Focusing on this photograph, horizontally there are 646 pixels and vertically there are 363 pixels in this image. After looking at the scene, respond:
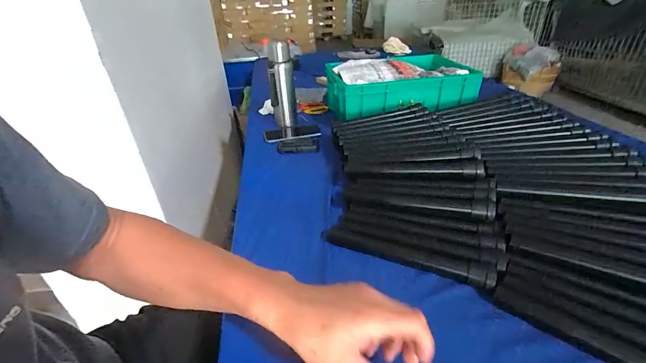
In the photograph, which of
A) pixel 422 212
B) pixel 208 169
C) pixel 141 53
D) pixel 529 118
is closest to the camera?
pixel 422 212

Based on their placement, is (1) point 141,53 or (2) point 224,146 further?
(2) point 224,146

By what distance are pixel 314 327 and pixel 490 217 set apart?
1.186ft

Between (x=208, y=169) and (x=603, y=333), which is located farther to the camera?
(x=208, y=169)

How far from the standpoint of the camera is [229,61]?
6.277 feet

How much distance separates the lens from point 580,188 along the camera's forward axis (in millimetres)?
509

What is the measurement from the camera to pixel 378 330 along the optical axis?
0.26 metres

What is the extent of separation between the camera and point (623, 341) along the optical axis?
13.58 inches

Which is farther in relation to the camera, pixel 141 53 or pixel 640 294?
pixel 141 53

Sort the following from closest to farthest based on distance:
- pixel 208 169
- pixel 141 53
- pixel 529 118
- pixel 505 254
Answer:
pixel 505 254 < pixel 529 118 < pixel 141 53 < pixel 208 169

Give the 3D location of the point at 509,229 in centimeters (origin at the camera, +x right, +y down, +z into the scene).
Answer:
(28.5, 7.4, 47.8)

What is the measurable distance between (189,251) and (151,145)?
159.4cm

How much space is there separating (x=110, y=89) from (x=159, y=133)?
40.13 inches

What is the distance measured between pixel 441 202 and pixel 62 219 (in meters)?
0.49

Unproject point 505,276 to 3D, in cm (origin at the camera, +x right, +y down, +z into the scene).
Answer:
(24.7, 12.9, 42.3)

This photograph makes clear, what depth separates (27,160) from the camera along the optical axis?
24.2cm

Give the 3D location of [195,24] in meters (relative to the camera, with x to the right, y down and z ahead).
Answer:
(-0.621, -0.764, 1.525)

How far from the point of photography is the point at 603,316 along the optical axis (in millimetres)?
368

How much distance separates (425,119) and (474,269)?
42.1 centimetres

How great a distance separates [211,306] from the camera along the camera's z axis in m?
0.33

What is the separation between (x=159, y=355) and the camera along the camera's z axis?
455 millimetres

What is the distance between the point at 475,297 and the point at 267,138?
66.6 cm

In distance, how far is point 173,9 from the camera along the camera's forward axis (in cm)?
143.5
